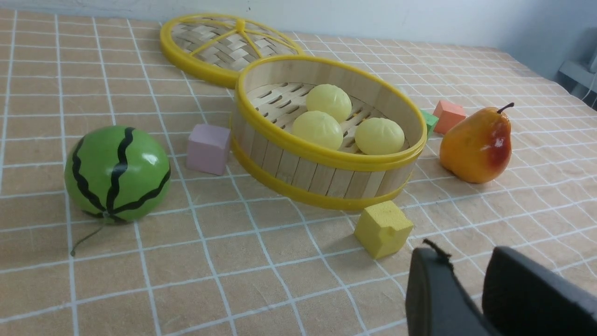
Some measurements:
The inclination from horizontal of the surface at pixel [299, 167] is 88 deg.
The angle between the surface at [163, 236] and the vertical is 90 deg.
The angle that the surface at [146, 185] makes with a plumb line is 20 deg.
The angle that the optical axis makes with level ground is 36 deg.
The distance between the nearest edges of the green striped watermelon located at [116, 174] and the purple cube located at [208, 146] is 6.3 cm.
